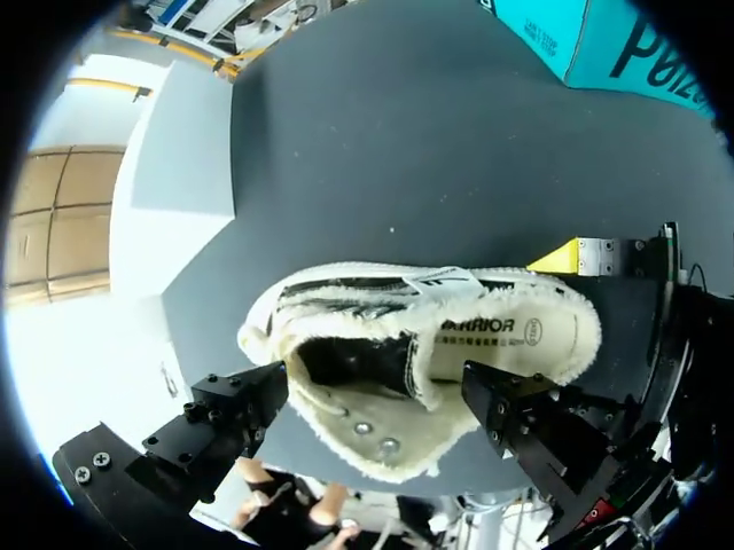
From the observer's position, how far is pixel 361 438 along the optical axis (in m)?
0.11

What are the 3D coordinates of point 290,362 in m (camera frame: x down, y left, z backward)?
(0.048, 0.049, -0.132)

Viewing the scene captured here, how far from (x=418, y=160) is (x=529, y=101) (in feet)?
0.38

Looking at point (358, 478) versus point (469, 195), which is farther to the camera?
point (358, 478)

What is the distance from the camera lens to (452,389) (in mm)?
139

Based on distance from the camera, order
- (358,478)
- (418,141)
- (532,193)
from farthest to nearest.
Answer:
(358,478) > (418,141) > (532,193)

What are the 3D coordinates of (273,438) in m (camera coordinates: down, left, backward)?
(0.226, 0.144, -0.275)

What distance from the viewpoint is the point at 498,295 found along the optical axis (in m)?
0.10

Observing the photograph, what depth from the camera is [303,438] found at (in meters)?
0.25

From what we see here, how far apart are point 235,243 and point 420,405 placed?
26.5cm

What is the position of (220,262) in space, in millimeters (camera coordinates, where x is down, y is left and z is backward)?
(-25, 204, -277)

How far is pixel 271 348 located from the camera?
0.447 ft

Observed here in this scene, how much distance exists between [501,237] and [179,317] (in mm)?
529

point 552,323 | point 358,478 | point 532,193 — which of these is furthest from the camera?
point 358,478

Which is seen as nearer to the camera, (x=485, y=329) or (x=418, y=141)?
(x=485, y=329)

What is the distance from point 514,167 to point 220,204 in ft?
0.99

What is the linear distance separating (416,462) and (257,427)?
7.3 centimetres

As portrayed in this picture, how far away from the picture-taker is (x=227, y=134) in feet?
0.84

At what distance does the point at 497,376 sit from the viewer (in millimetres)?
79

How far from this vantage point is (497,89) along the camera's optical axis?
0.14m

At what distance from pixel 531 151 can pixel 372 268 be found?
15.7 cm

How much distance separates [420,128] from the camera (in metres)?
0.17
